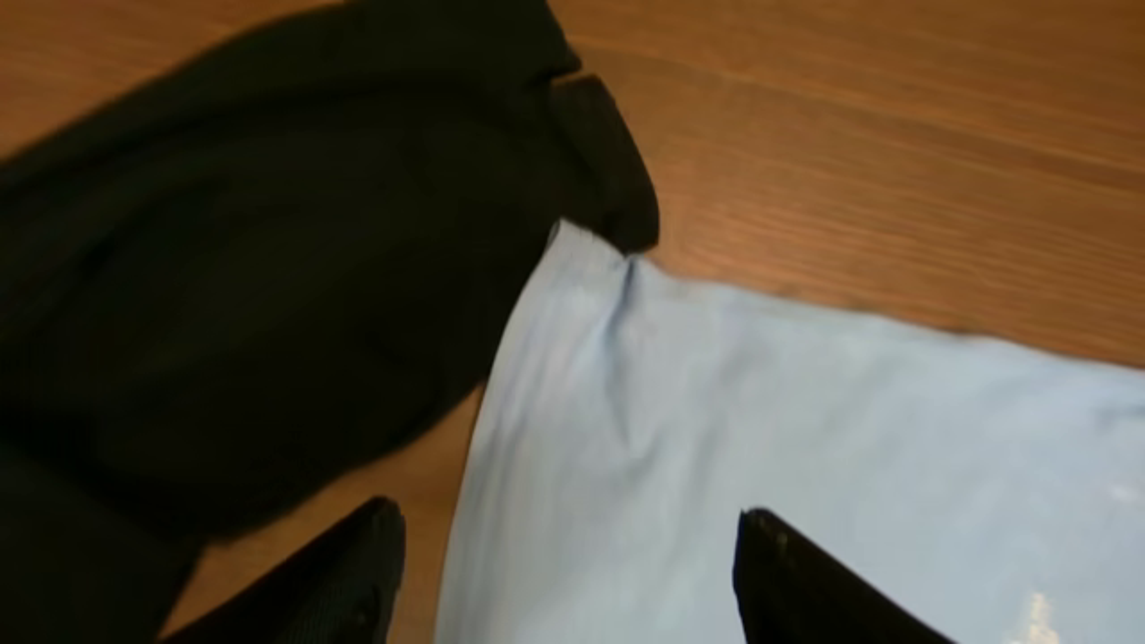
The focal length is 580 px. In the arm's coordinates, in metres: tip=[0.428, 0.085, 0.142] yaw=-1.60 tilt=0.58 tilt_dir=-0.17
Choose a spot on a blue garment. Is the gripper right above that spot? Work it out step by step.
Blue garment: at (698, 401)
Where the gripper would land: (537, 447)
Offset right in the picture ≈ 0.067 m
Offset up in the picture ≈ 0.020 m
Picture right, in the arm's axes = (cos(yaw), sin(yaw)) = (cos(-1.60), sin(-1.60)) = (-0.029, -1.000)
Picture up, in the arm's axes = (-sin(yaw), cos(yaw)) = (1.000, -0.029)
Move = offset right × picture right + offset up × picture up = 0.067 × (-0.029, -1.000) + 0.020 × (1.000, -0.029) = (0.018, -0.068) m
Goal = tip + move = (0.428, 0.085) + (0.018, -0.068) = (0.446, 0.017) m
Distance to move = √(0.018² + (-0.068)²) = 0.070 m
Lined up (within 0.02 m)? 0.070 ≥ 0.02, so no
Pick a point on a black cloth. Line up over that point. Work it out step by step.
Black cloth: at (276, 226)
Where the gripper would land: (537, 447)
Offset right in the picture ≈ -0.100 m
Offset up in the picture ≈ 0.083 m
Picture right, in the arm's axes = (cos(yaw), sin(yaw)) = (cos(-1.60), sin(-1.60)) = (-0.029, -1.000)
Picture up, in the arm's axes = (-sin(yaw), cos(yaw)) = (1.000, -0.029)
Move = offset right × picture right + offset up × picture up = -0.100 × (-0.029, -1.000) + 0.083 × (1.000, -0.029) = (0.086, 0.098) m
Goal = tip + move = (0.428, 0.085) + (0.086, 0.098) = (0.514, 0.183) m
Distance to move = √(0.086² + 0.098²) = 0.130 m
Lined up before the move (within 0.02 m)? 0.130 ≥ 0.02, so no
